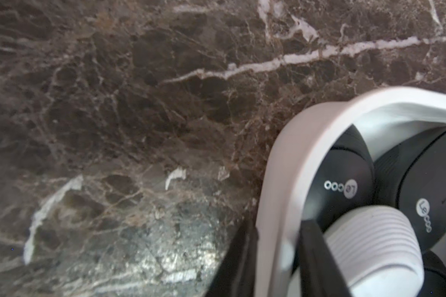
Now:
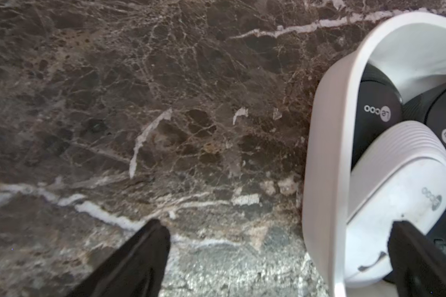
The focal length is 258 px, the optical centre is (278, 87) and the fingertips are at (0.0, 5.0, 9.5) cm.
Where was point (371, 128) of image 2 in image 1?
[332, 206]
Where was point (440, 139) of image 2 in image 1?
[414, 216]
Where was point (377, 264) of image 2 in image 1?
out of view
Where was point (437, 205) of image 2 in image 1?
out of view
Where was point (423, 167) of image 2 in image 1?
[385, 278]
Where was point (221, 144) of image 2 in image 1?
[149, 214]
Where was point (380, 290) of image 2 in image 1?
out of view
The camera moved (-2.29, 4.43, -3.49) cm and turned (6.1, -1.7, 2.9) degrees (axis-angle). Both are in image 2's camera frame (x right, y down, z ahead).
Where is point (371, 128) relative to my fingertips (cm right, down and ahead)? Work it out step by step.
Match in image 1: (332, 206)
Lens distortion: small
Without the rotation = (332, 206) rotated by (-6.1, 1.7, -2.9) degrees = (350, 239)
Disparity in y = 239 - 128 = 111 px
Pixels from centre = 239 - 87 = 152 px
Depth = (focal length * move down - pixels from centre * move ahead) / disparity = (258 * 4.43 - 152 * (-3.49)) / 111 = (1142.94 - (-530.48)) / 111 = 1673.42 / 111 = 15.1 cm
Right of the camera ≈ 5.4 cm
Down from the camera ≈ 2.2 cm
From the fingertips = (right, down, depth) - fingertips = (5.4, 2.2, 15.1) - (0.0, 5.0, 9.5) = (5.4, -2.8, 5.6) cm
Between the fingers? no
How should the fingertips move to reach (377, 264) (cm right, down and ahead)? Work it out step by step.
Match in image 1: out of view, so can't triangulate
Estimated depth ≈ 13.9 cm
Right of the camera ≈ 5.3 cm
Down from the camera ≈ 9.0 cm
From the fingertips = (right, down, depth) - fingertips = (5.3, 9.0, 13.9) - (0.0, 5.0, 9.5) = (5.3, 4.0, 4.4) cm
Between the fingers? no
